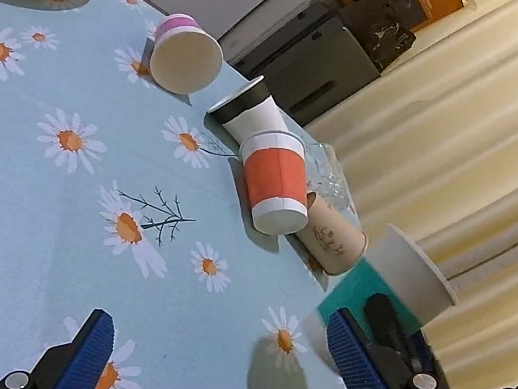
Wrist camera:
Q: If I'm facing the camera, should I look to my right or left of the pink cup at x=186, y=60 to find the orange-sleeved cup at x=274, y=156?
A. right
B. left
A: B
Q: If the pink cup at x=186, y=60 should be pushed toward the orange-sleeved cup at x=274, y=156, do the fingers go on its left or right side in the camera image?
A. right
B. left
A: B
